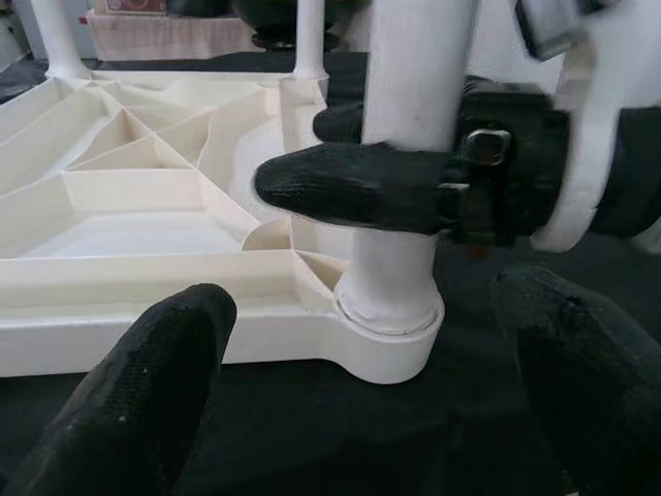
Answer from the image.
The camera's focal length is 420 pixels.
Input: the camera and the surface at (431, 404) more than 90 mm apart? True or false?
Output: true
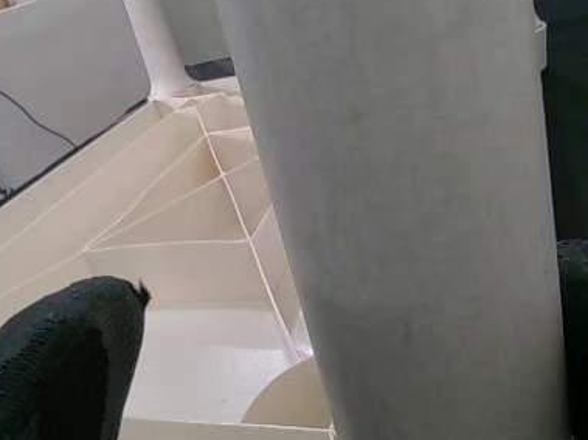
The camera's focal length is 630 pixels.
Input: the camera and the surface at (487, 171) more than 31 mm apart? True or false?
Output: true
